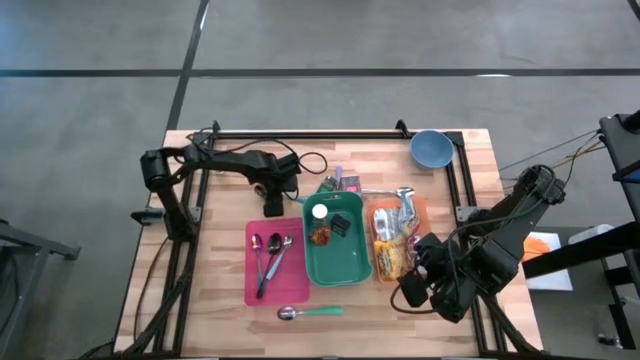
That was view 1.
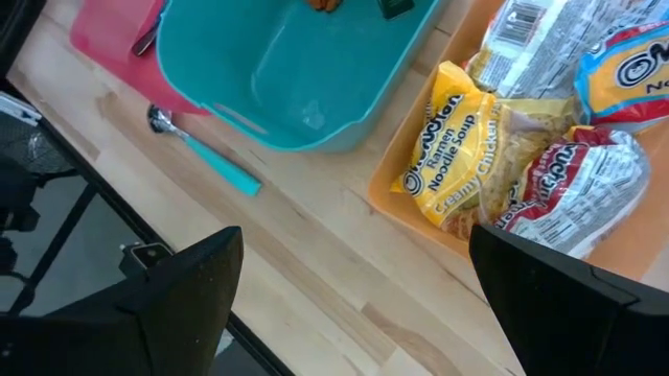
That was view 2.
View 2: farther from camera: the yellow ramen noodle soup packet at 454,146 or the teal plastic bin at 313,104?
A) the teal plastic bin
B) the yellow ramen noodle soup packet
A) the teal plastic bin

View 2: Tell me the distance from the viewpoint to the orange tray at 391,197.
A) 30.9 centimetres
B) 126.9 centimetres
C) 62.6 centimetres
A) 30.9 centimetres

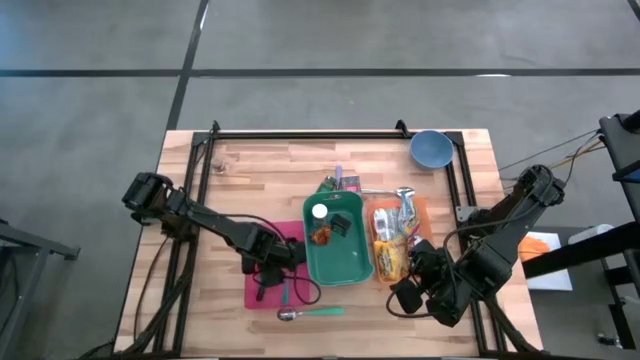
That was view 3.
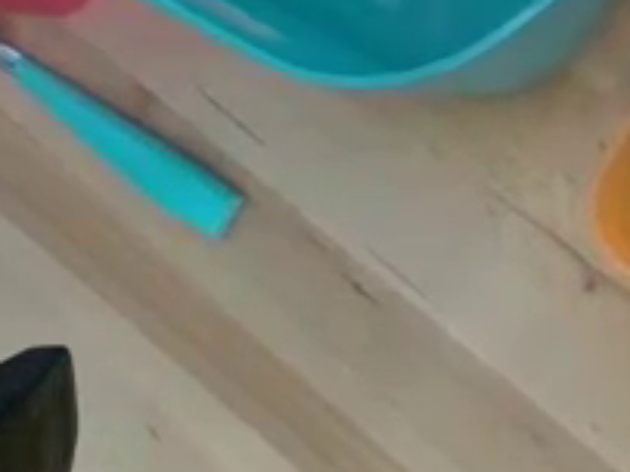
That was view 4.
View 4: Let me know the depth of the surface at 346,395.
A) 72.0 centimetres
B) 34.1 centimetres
B) 34.1 centimetres

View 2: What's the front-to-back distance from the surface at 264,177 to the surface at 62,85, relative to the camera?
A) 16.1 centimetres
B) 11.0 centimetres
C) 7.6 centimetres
B) 11.0 centimetres

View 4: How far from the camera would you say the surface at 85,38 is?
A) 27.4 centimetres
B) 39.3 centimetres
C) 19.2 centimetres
B) 39.3 centimetres

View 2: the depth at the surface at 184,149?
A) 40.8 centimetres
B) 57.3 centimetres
A) 40.8 centimetres

